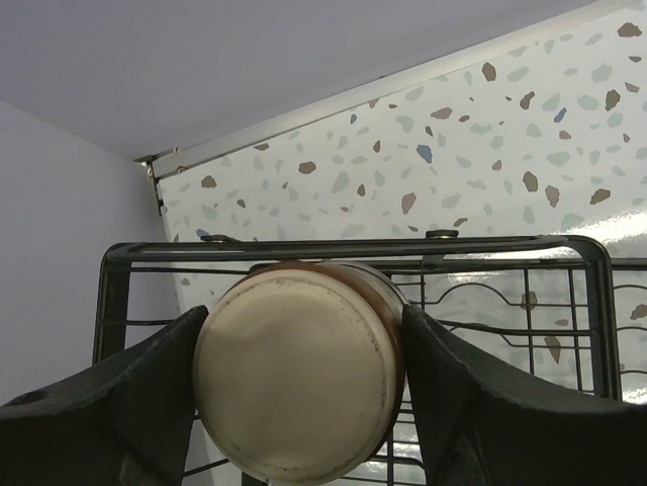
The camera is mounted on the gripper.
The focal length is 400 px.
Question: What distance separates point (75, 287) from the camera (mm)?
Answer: 353 mm

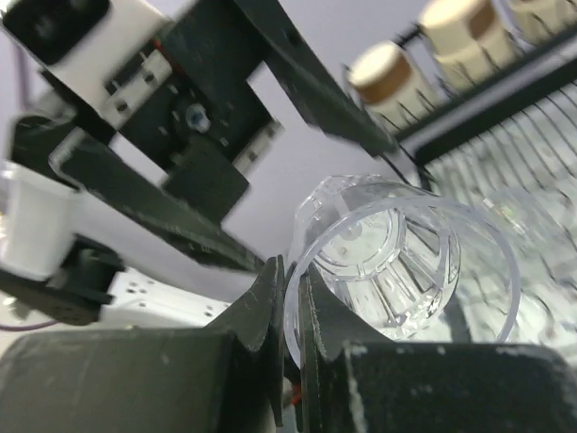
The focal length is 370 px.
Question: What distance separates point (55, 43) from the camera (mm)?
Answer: 165 mm

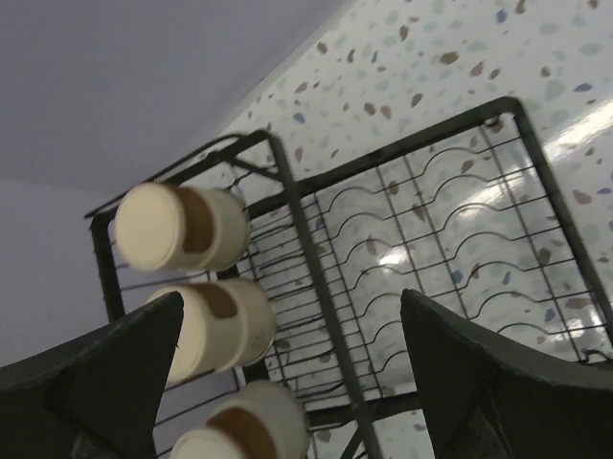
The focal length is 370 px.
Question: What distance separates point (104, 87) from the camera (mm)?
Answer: 442 mm

